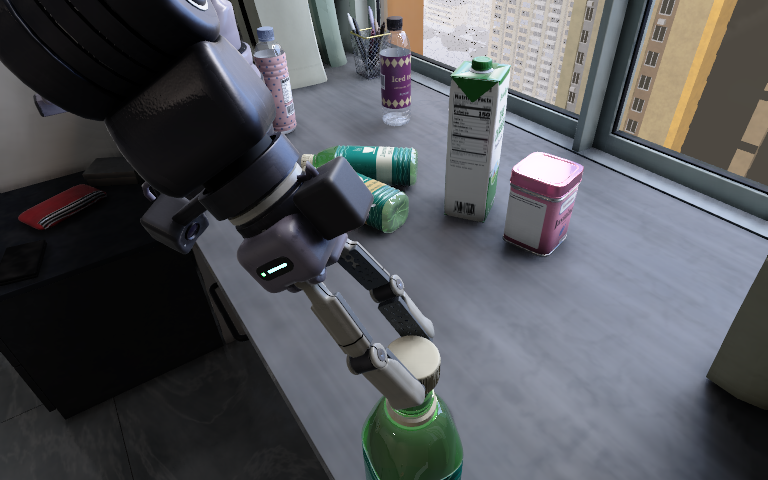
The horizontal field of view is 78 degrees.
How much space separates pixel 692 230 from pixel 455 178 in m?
0.359

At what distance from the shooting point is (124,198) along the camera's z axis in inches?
59.47

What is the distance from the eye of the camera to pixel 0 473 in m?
1.328

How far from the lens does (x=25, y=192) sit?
5.129 feet

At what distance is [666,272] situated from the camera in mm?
635

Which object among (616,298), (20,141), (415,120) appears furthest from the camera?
(20,141)

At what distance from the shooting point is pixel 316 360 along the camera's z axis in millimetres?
541

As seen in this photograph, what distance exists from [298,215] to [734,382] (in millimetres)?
494

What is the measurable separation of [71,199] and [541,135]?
136.5 cm

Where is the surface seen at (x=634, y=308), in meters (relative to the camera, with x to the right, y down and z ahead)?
(0.308, 0.084, 0.586)

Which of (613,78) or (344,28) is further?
(344,28)

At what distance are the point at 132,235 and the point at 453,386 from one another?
1.164 m

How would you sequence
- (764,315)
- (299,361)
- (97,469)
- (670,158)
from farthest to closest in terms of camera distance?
(97,469), (670,158), (299,361), (764,315)

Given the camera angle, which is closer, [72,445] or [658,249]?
[658,249]

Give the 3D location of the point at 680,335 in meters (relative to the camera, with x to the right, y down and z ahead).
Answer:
(0.343, 0.110, 0.550)

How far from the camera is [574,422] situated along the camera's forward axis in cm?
46.9

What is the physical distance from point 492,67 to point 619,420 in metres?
0.454

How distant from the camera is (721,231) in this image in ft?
2.299

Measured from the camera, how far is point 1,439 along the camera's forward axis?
1410 mm

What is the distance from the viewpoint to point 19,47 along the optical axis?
15.2 cm

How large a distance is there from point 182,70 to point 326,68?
1.273m

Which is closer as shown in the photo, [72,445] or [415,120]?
[415,120]

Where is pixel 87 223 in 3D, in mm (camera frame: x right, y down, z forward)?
(-875, -49, 1406)
